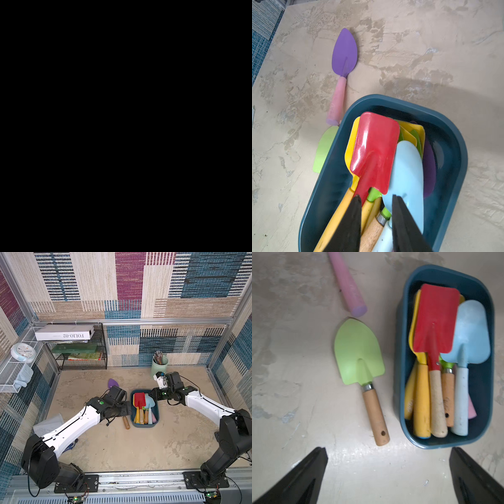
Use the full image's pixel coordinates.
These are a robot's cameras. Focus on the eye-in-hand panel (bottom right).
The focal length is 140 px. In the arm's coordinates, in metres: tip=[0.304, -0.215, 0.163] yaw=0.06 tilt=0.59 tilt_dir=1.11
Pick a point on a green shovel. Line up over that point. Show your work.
Green shovel: pixel (359, 355)
Where the gripper would land: (360, 410)
Offset right in the picture ≈ -0.004 m
Offset up in the picture ≈ 0.084 m
Picture right, in the arm's axes = (cos(yaw), sin(yaw)) = (cos(0.06), sin(0.06)) = (0.998, 0.060)
Picture up, in the arm's axes = (-sin(yaw), cos(yaw)) = (-0.060, 0.998)
Move = offset right · picture right + offset up · picture up = -0.004 · (0.998, 0.060) + 0.084 · (-0.060, 0.998) = (-0.009, 0.084) m
Goal = tip + move = (0.304, -0.215) + (-0.009, 0.084) = (0.295, -0.131) m
Distance to move = √((-0.009)² + 0.084²) = 0.084 m
Lined up already (within 0.02 m)? 0.084 ≥ 0.02, so no
